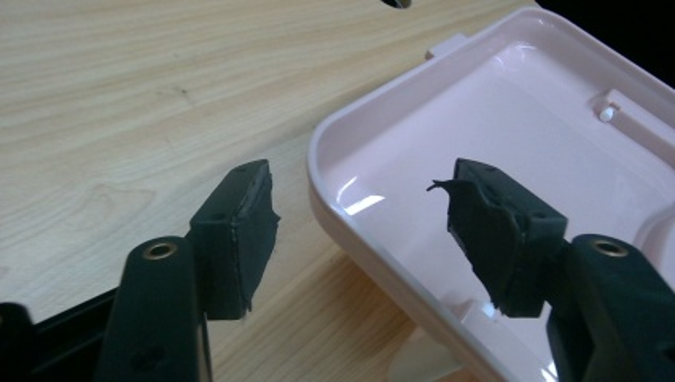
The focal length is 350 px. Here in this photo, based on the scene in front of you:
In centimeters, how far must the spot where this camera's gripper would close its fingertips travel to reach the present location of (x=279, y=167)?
11.8

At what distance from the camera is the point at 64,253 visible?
158 mm

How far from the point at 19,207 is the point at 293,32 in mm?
212

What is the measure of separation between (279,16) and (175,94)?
0.117 meters

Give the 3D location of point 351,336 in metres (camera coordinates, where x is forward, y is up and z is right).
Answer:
(0.187, -0.079, 0.007)

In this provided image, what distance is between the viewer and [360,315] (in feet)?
0.636

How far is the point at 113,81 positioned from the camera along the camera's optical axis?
204mm

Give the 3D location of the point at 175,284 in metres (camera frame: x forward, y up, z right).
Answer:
(0.063, -0.017, -0.030)

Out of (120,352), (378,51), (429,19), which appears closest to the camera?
(120,352)

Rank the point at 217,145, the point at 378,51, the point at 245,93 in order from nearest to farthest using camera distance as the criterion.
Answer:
the point at 217,145 < the point at 245,93 < the point at 378,51

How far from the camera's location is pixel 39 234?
6.20 inches

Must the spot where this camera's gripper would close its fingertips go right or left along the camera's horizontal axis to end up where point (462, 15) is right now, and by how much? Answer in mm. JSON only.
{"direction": "right", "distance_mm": 136}

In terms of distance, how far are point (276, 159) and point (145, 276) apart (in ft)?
0.519

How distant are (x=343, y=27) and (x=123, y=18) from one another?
167 millimetres

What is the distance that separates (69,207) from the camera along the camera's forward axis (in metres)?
0.167

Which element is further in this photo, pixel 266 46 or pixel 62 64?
pixel 266 46

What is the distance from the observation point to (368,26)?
0.316 m

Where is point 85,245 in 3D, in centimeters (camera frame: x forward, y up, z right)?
(16.2, -2.6, -11.9)

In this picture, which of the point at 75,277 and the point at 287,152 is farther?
the point at 287,152

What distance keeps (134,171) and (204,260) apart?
0.137 m

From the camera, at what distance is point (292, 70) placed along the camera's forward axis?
0.846ft

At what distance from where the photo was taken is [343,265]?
204 mm

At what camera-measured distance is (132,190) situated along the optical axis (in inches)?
7.10

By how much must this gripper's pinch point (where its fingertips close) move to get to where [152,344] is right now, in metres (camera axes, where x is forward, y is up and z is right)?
(-0.056, -0.028, -0.033)

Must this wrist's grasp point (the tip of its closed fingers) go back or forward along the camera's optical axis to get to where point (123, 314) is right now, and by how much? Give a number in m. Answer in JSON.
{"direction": "back", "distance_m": 0.051}

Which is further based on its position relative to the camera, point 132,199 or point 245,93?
point 245,93

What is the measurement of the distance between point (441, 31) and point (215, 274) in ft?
1.189
